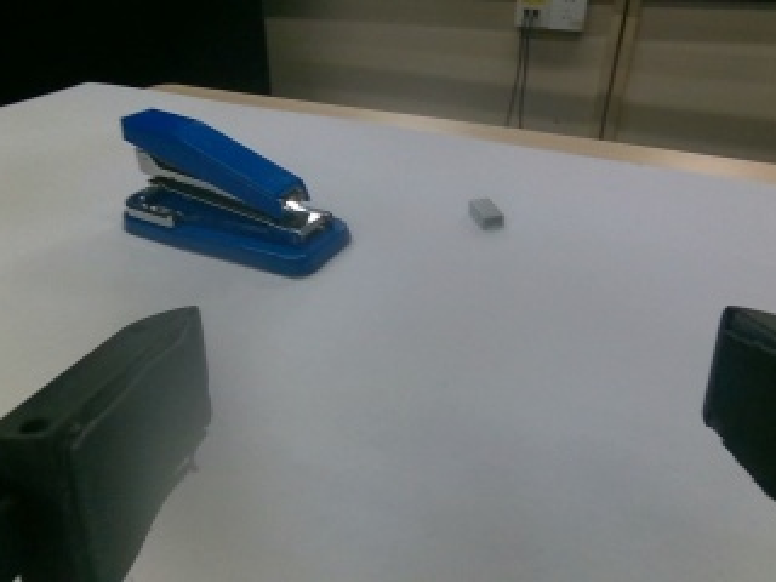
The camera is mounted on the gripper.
| the blue stapler width (real) | 6.0 centimetres |
| Distance (the staple block at (488, 214), the blue stapler at (219, 207)) | 14.7 centimetres |
